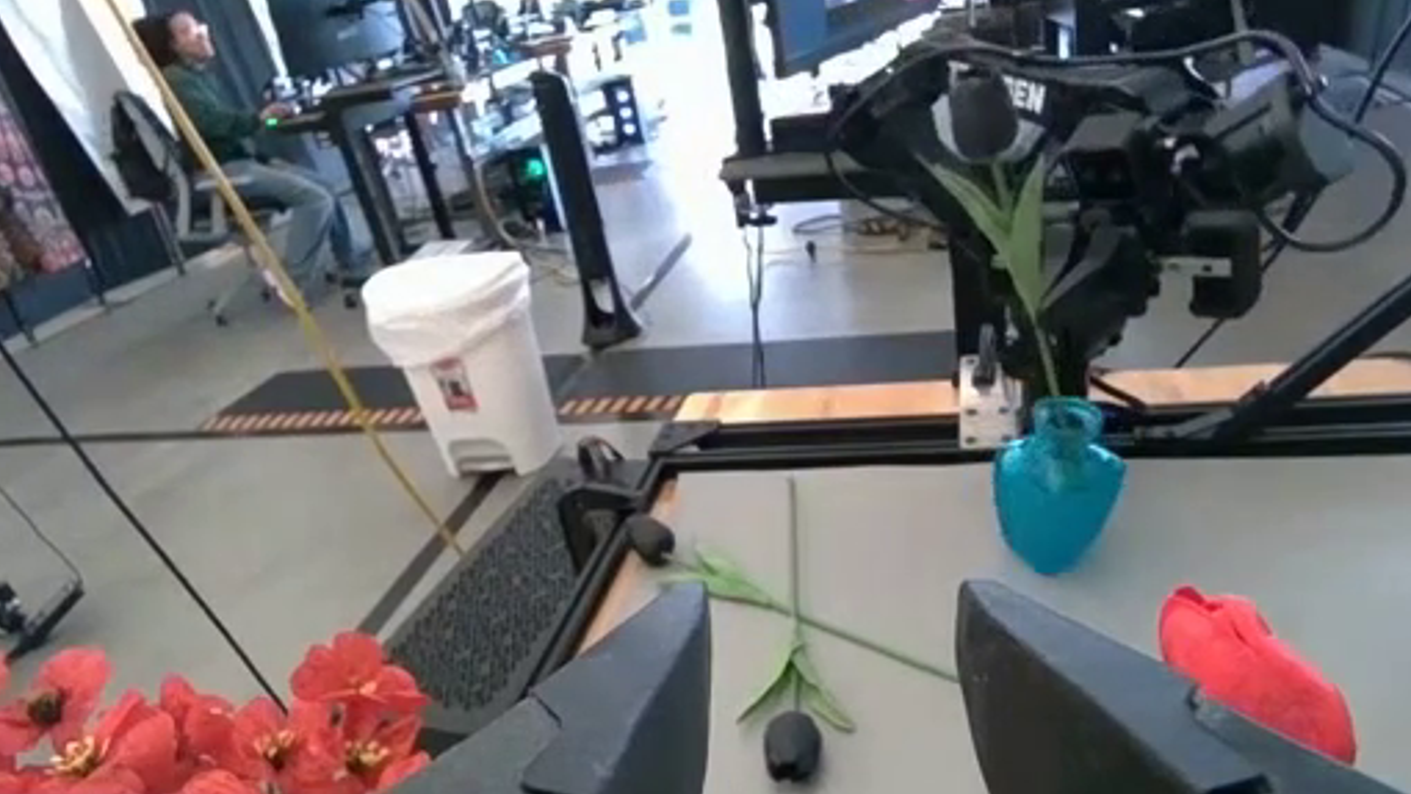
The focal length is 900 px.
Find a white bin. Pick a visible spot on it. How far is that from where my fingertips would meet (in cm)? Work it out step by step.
Where the fingertips would meet: at (837, 638), depth ≈ 11.0 cm
White bin: at (449, 305), depth ≈ 232.6 cm
Ahead = object depth − fingertip depth = 232.6 − 11.0 = 221.6 cm
Right of the fingertips ≈ -80.3 cm
Down from the fingertips ≈ -47.8 cm
Distance = √(ahead² + right² + down²) = √(221.6² + (-80.3)² + (-47.8)²) = 240.5 cm
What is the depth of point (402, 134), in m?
4.100
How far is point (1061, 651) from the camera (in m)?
0.083
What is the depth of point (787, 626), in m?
0.656
